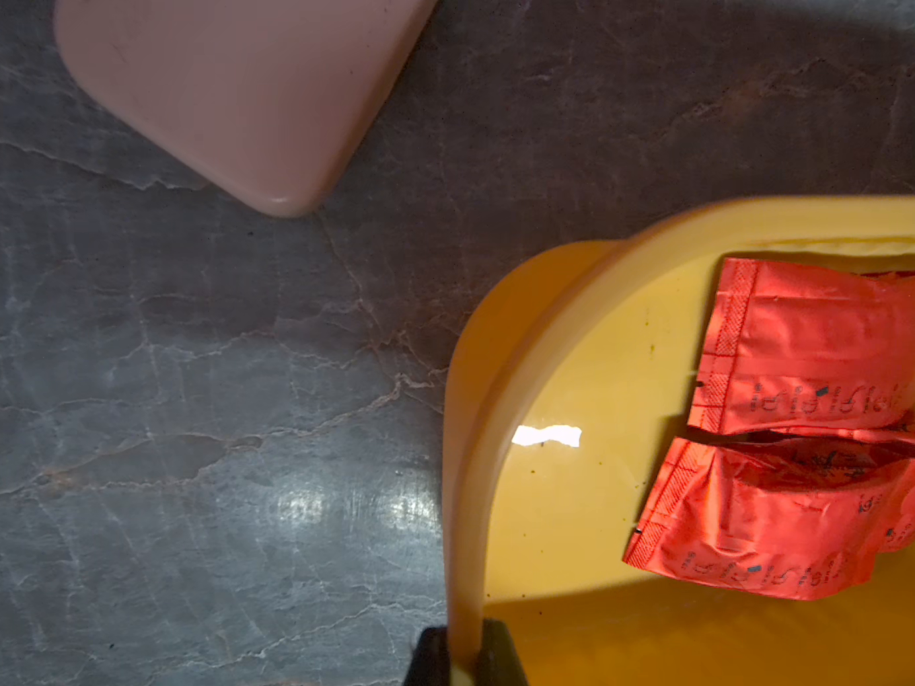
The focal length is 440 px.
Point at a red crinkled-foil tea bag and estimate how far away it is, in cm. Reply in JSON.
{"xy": [818, 342], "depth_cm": 13.8}
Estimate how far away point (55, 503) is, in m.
0.155
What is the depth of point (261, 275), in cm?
14.6
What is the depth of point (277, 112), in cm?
11.2
